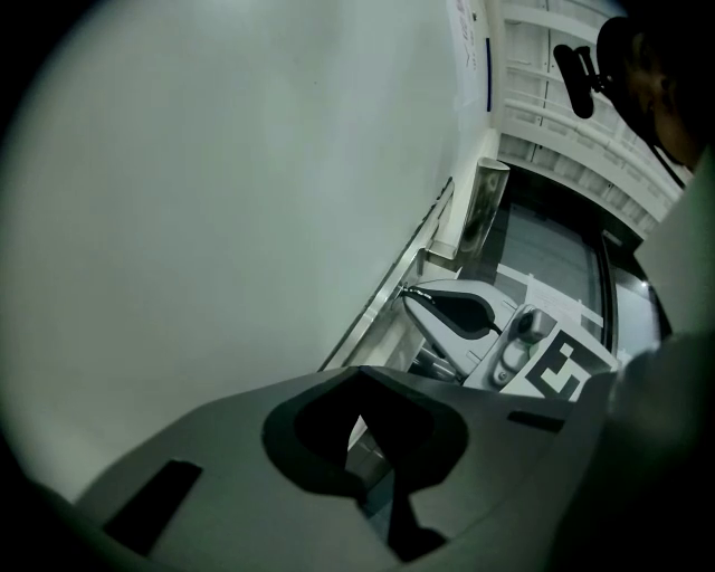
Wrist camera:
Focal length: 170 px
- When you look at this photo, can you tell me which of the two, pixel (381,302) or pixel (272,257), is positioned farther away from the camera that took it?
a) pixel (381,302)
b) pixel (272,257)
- a)
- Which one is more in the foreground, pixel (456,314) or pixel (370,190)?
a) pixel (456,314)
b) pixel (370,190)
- b)
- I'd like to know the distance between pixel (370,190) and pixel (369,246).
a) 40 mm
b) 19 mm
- a)
